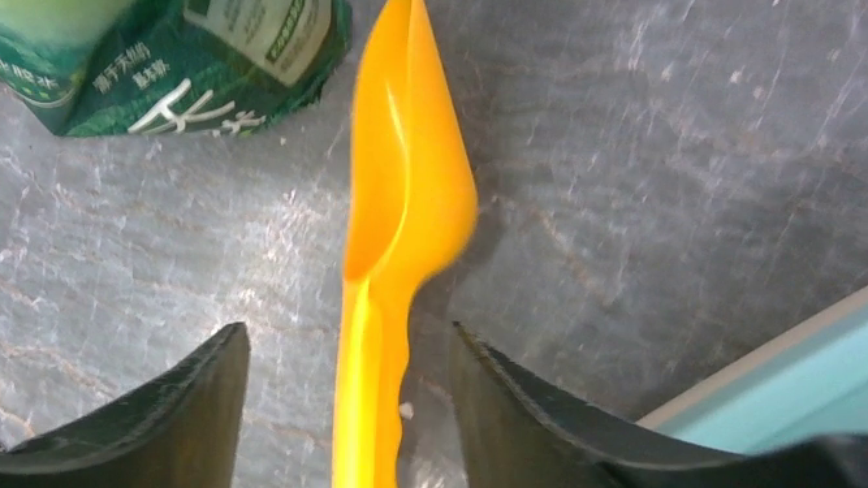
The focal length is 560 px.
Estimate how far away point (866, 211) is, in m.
0.22
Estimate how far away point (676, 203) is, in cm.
23.0
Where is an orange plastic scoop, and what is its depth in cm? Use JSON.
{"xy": [413, 191], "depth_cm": 19.0}
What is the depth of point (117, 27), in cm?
14.1
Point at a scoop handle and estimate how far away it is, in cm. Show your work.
Location: (375, 316)
Opposite edges: (335, 428), (401, 432)
Size in the image = √((401 - 335)² + (432 - 428)²) = 66 px
Real size ≈ 2.7 cm
Distance from the camera = focal length · real size / size in the image = 560 · 2.7 / 66 = 22.9 cm
